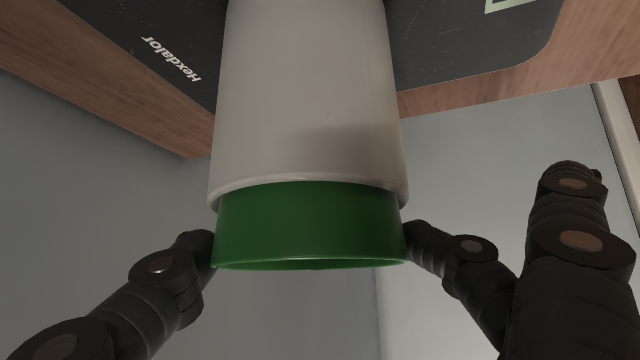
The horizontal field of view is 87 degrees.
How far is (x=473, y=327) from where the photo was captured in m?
1.092

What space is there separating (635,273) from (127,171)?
51.91 inches

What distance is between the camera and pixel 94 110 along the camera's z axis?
27.7cm

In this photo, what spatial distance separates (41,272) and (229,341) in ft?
0.779

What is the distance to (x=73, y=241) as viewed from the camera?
256 mm

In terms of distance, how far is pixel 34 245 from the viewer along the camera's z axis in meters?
0.232

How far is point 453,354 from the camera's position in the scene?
3.574 feet

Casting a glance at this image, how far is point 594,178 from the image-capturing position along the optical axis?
10.6 centimetres

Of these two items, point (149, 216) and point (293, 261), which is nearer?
point (293, 261)

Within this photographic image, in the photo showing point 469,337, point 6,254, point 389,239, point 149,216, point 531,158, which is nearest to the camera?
point 389,239

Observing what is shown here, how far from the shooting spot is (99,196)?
0.920ft

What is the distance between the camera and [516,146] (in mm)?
1204

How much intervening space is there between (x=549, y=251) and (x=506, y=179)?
1.271 metres

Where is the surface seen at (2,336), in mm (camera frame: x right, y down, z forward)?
(-196, 96, 209)

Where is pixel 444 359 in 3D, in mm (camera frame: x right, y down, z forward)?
(401, 579, 1094)

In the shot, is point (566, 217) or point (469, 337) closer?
point (566, 217)

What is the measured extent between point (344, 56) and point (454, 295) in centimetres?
8.8

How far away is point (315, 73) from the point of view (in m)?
0.112

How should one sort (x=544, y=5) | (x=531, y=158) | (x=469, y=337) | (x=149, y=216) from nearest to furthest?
(x=544, y=5) → (x=149, y=216) → (x=469, y=337) → (x=531, y=158)

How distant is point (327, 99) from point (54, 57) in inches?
8.18

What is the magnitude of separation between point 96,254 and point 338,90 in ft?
0.854

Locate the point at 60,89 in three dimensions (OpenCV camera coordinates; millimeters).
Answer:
(-190, -66, 248)

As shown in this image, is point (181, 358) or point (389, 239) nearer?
point (389, 239)
